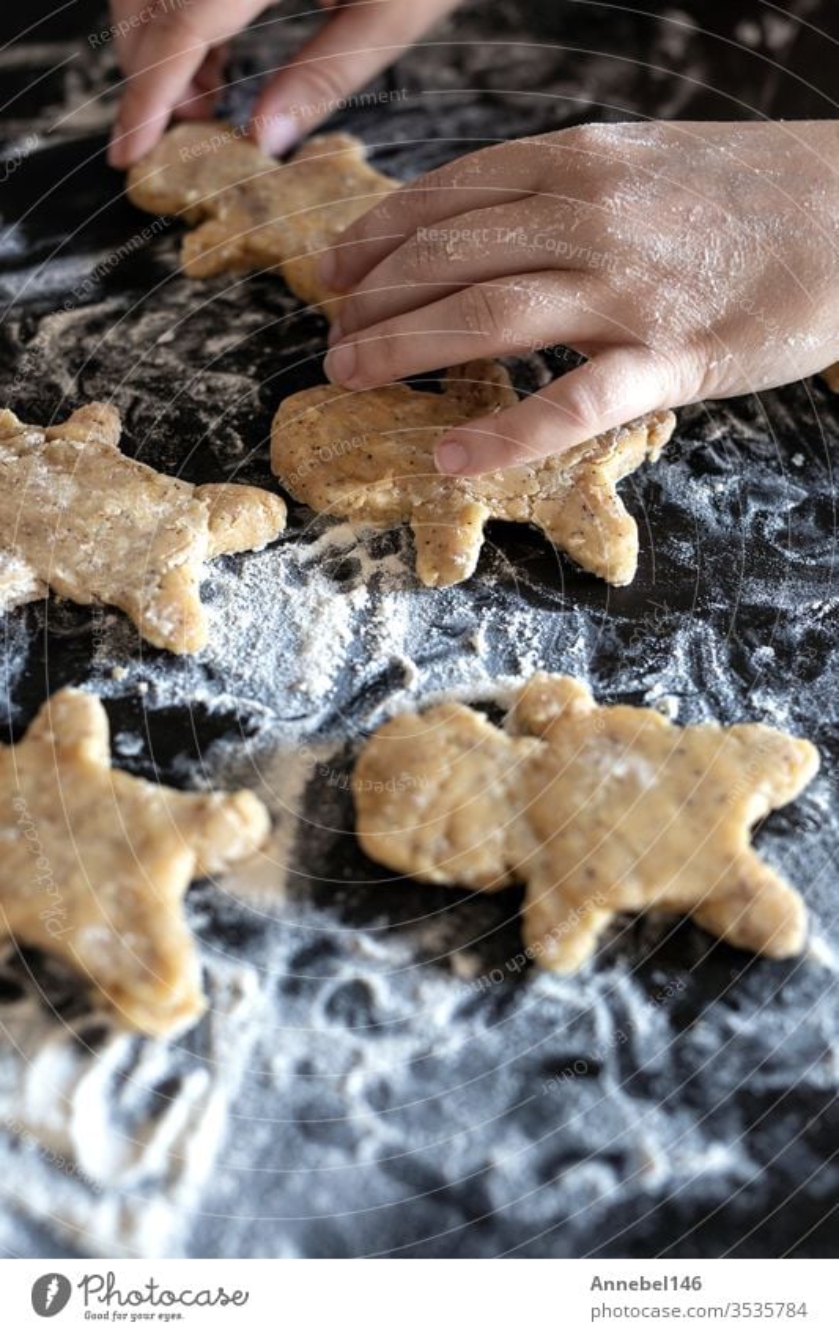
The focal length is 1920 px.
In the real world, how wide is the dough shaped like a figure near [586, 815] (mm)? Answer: 57 mm
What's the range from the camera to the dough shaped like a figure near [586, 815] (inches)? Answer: 16.2 in
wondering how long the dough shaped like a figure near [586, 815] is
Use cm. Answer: 10.0 cm
